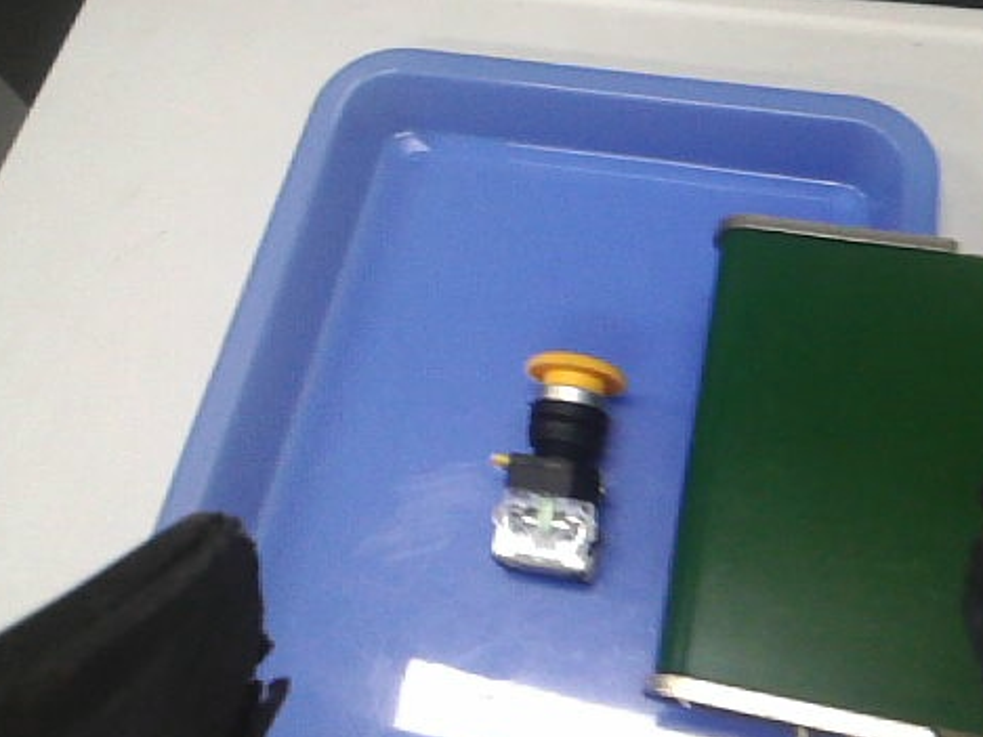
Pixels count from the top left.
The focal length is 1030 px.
From the tips of the fingers, how far forward along the approach axis is the blue tray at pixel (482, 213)?
~33 centimetres.
Sideways distance, fingertips to the blue tray?
5 centimetres to the left.
